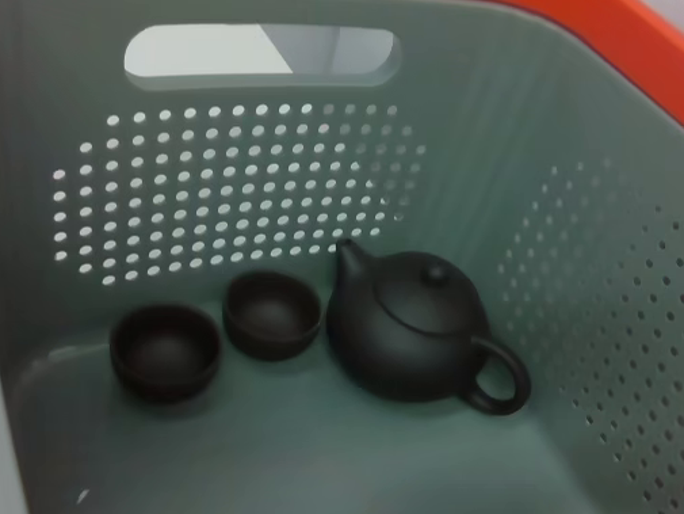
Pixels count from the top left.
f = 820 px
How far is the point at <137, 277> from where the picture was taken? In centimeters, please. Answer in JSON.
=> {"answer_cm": 38.0}
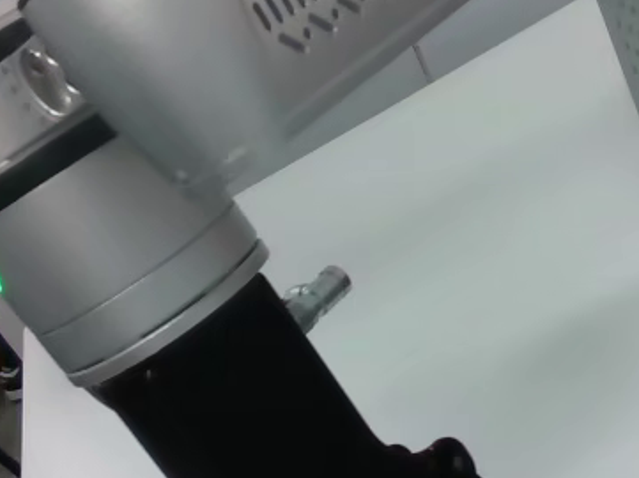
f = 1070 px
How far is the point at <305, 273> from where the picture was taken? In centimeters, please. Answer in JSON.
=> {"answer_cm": 62.7}
